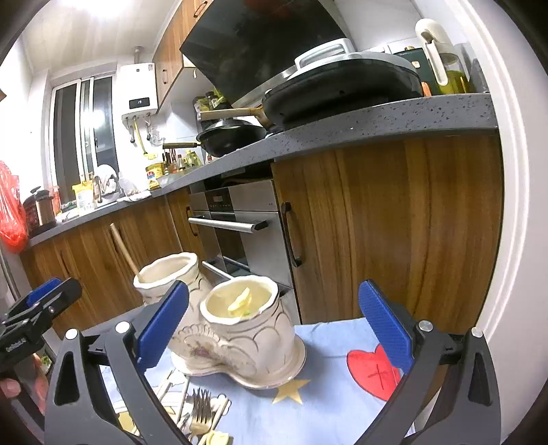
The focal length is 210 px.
lens-to-point at (257, 240) distance = 59 centimeters
camera depth of the point at (122, 117) = 132 centimeters
depth to the point at (287, 368) = 19 centimeters
viewer distance to the point at (405, 222) = 27 centimeters
the point at (112, 192) camera distance = 136 centimeters
the point at (122, 117) distance from the point at (257, 240) = 175 centimeters
range to the point at (386, 388) = 15 centimeters
